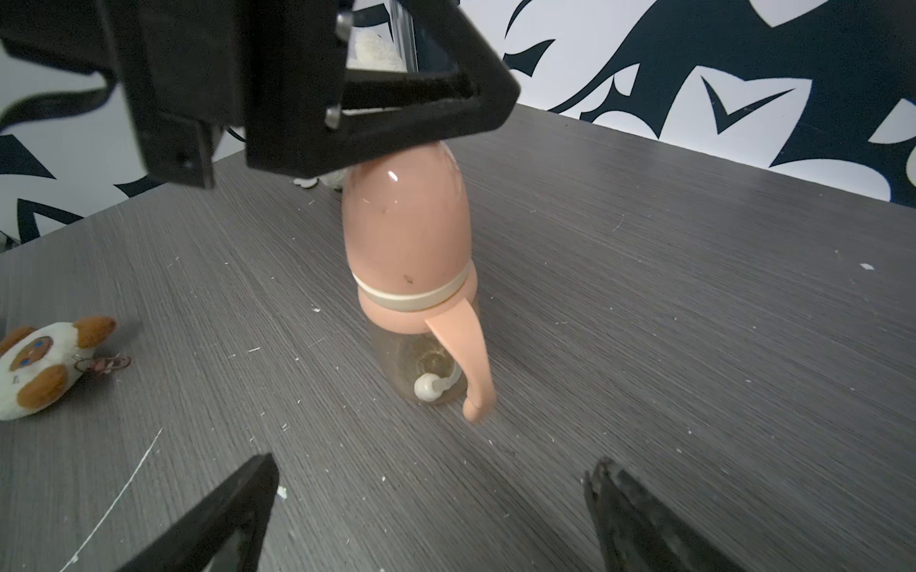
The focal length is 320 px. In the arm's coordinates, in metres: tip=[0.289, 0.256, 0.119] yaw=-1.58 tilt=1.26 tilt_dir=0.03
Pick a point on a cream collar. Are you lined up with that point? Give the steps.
Cream collar: pixel (411, 299)
Spot straight below the gripper: (466, 544)
Gap right in the image: about -0.013 m
Gap up in the image: about 0.059 m
Image right, in the arm's axes = (cos(yaw), sin(yaw)) = (cos(-1.58), sin(-1.58)) = (-0.009, -1.000)
Image up, in the arm's axes = (-sin(yaw), cos(yaw)) = (1.000, -0.009)
Move = gap right * image right + gap up * image up = -0.013 * (-0.009, -1.000) + 0.059 * (1.000, -0.009) = (0.059, 0.012) m
Target = tip + move = (0.289, 0.256) + (0.059, 0.012) = (0.348, 0.268) m
Distance to move = sqrt(0.059^2 + 0.012^2) = 0.060 m
Lined up (within 0.02 m)? 0.060 >= 0.02, so no
